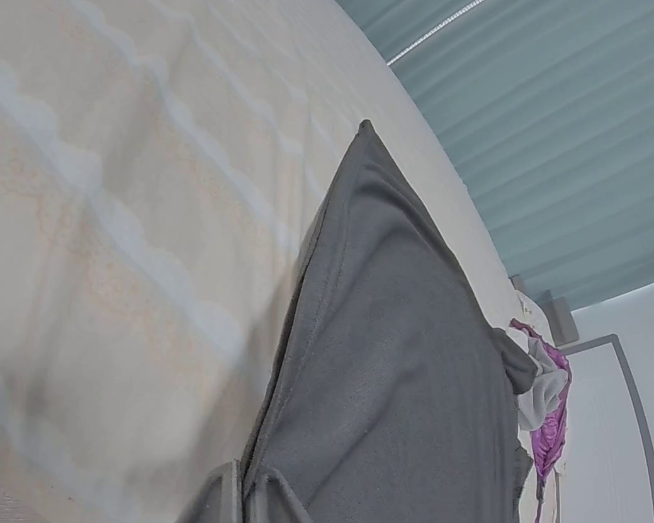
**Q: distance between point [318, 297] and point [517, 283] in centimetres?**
201.6

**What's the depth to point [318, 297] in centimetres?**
17.6

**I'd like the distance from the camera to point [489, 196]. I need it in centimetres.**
169.7

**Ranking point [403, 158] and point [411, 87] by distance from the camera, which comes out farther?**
point [411, 87]

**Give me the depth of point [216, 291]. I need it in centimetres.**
13.2

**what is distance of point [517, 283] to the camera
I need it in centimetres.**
184.9

